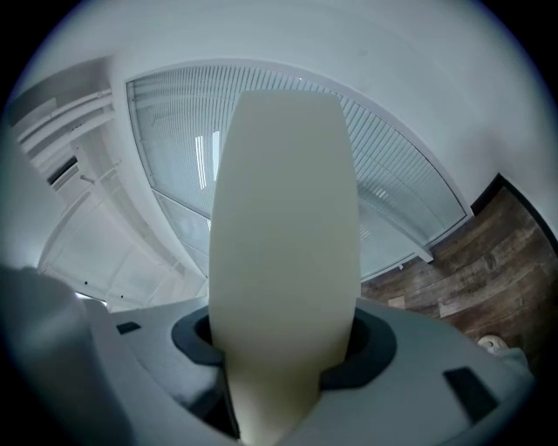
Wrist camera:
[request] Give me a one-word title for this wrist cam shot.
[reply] Grasp
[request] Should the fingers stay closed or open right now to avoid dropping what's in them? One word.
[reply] Closed
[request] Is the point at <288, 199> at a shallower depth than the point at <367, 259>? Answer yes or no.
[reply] yes
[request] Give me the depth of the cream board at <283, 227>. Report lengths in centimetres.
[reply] 6.7cm
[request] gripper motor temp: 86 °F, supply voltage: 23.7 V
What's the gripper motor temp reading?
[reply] 86 °F
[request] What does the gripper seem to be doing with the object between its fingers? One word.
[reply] Holding
